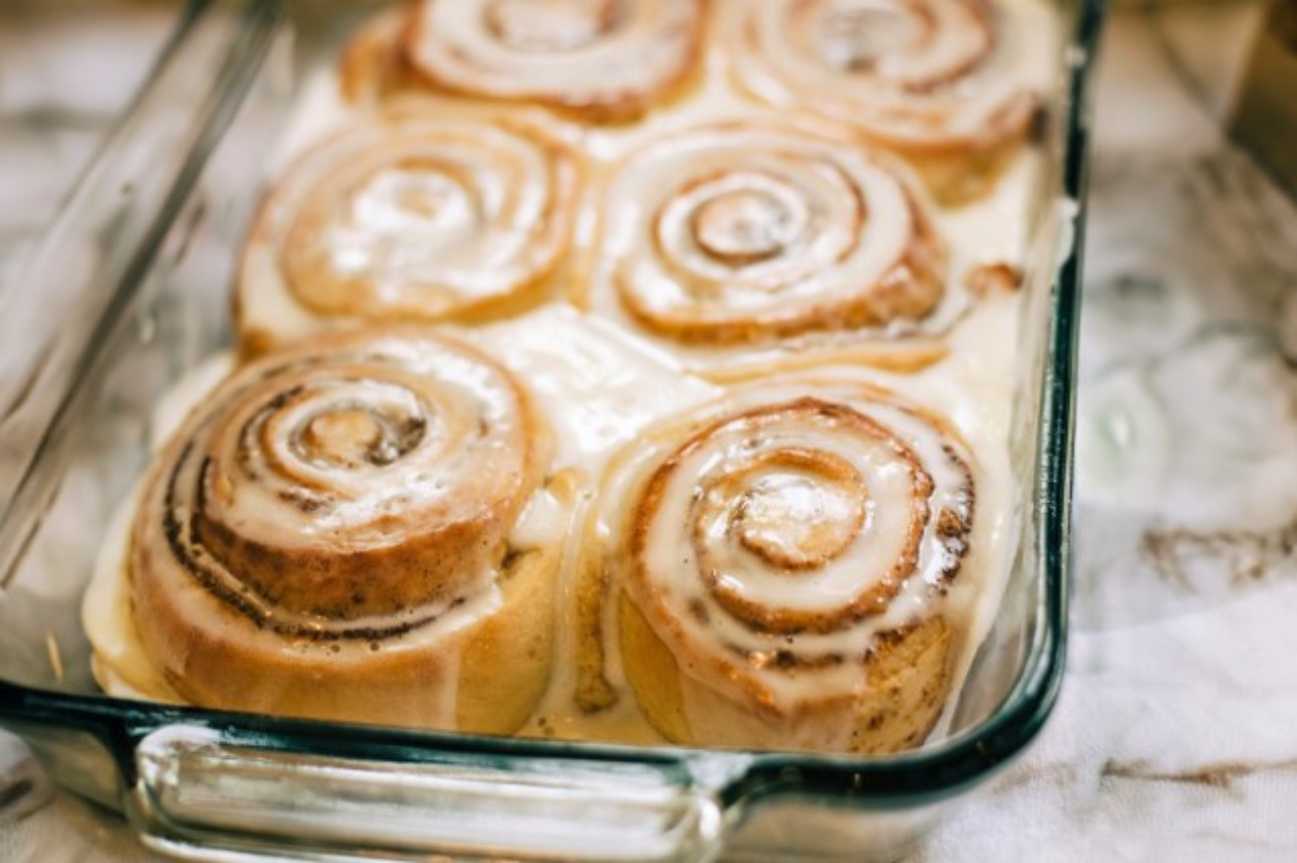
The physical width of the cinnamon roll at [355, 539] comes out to 9.0 centimetres.
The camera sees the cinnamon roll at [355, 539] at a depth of 46.5 centimetres.
